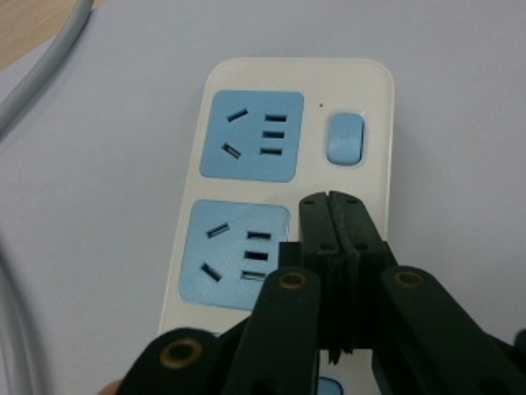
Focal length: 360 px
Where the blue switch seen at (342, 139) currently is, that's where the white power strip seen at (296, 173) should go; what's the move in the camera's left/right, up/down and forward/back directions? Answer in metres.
0.015 m to the right, 0.011 m up and 0.001 m back
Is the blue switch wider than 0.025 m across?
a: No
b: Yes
a
